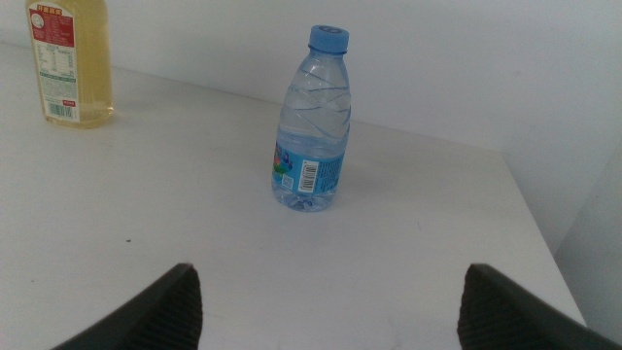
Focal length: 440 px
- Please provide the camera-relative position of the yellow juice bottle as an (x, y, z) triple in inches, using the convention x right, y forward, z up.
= (-8.8, 16.5, 5.8)
